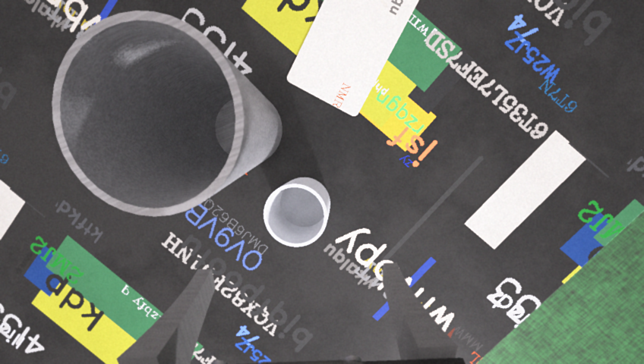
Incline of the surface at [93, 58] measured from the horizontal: 84 deg
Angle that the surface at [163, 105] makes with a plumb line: 6 deg
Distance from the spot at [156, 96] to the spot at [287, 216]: 4 inches
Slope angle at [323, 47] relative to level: 0 deg
